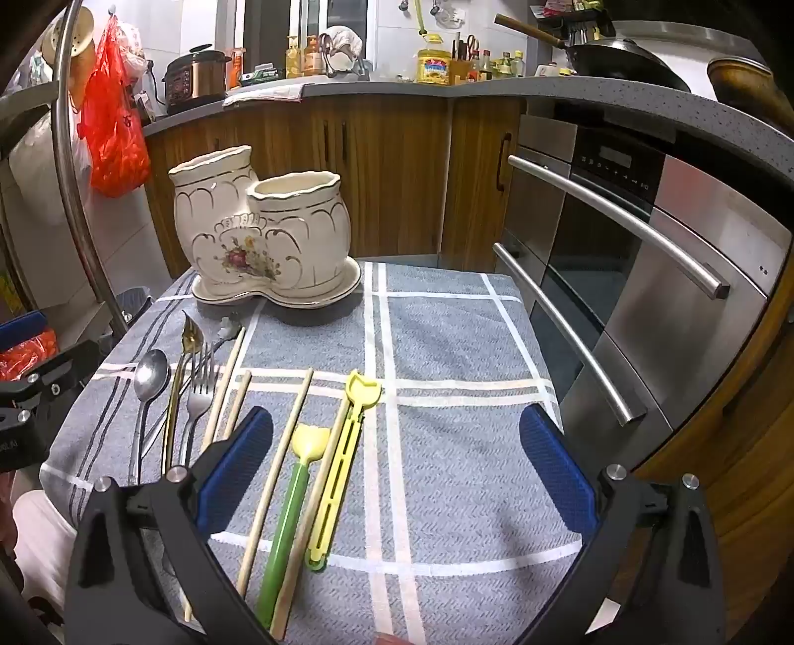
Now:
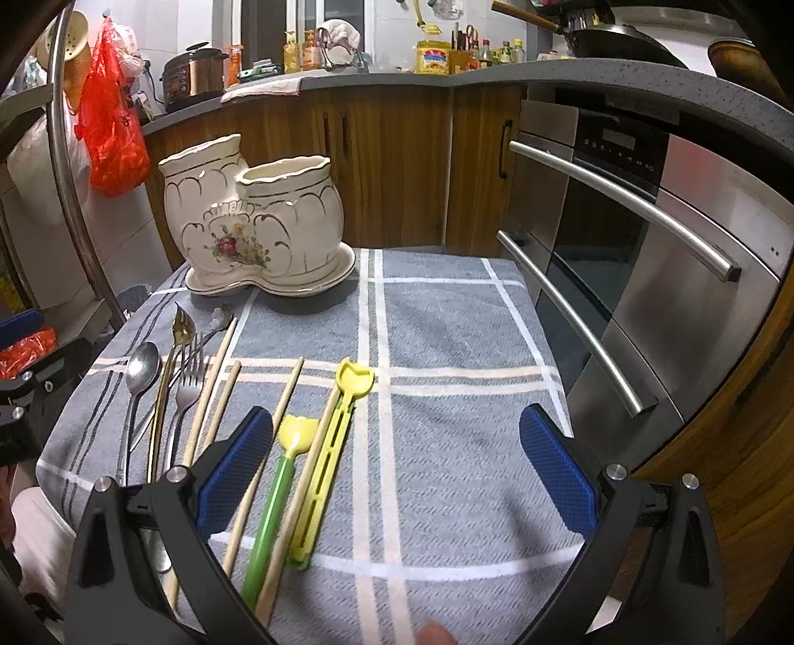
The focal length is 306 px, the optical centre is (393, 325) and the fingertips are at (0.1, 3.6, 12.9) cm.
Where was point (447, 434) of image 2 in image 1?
[451, 442]
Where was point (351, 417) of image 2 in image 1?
[361, 426]
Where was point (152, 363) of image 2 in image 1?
[161, 370]
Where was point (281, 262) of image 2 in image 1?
[291, 276]
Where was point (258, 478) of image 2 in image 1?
[272, 483]
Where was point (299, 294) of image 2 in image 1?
[307, 307]
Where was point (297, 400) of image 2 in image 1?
[309, 410]
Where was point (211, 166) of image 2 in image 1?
[223, 178]
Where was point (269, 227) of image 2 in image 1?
[281, 242]
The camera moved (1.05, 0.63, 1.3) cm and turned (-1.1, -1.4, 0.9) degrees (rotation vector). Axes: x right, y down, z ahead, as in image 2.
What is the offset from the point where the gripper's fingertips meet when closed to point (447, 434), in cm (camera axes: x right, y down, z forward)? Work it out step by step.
In image 1: (451, 442)
Lens distortion: small
Without the rotation = (451, 442) rotated by (1.1, 1.4, -0.9) degrees = (460, 435)
Disparity in x = 460 − 447 = 13 px
Pixels from centre = 460 − 393 = 67 px
Depth = (focal length × move right − pixels from centre × move ahead) / disparity = (306 × 1.05 − 67 × 1.3) / 13 = (321.3 − 87.1) / 13 = 234.2 / 13 = 18.0 cm
Right of the camera ≈ 3.4 cm
Down from the camera ≈ 6.8 cm
From the fingertips = (right, down, depth) − fingertips = (3.4, 6.8, 18.0) − (0.1, 3.6, 12.9) = (3.3, 3.2, 5.1) cm
Between the fingers? no
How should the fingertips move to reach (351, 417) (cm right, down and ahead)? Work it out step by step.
In image 1: (361, 426)
Lens distortion: small
Without the rotation = (361, 426) rotated by (1.1, 1.4, -0.9) degrees = (370, 420)
Disparity in x = 370 − 351 = 19 px
Pixels from centre = 370 − 393 = -23 px
Depth = (focal length × move right − pixels from centre × move ahead) / disparity = (306 × 1.05 − (-23) × 1.3) / 19 = (321.3 − (-29.9)) / 19 = 351.2 / 19 = 18.5 cm
Right of the camera ≈ -2.6 cm
Down from the camera ≈ 5.7 cm
From the fingertips = (right, down, depth) − fingertips = (-2.6, 5.7, 18.5) − (0.1, 3.6, 12.9) = (-2.7, 2.1, 5.6) cm
Between the fingers? no
